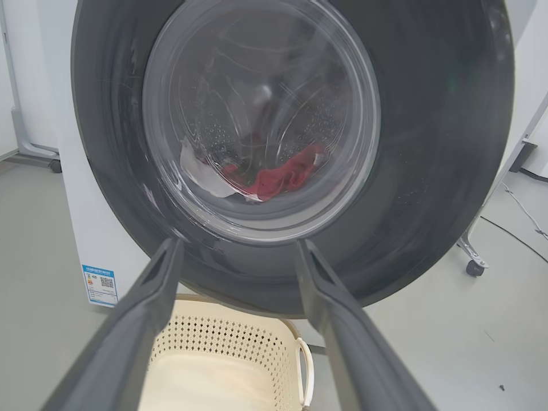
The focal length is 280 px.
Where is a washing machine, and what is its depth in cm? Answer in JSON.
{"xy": [272, 123], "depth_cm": 39.4}
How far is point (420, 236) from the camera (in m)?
0.265
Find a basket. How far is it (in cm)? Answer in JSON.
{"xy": [224, 358], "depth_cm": 51.0}
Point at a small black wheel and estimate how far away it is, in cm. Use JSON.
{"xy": [475, 270], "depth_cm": 90.1}
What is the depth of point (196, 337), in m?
0.512
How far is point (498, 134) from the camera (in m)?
0.203
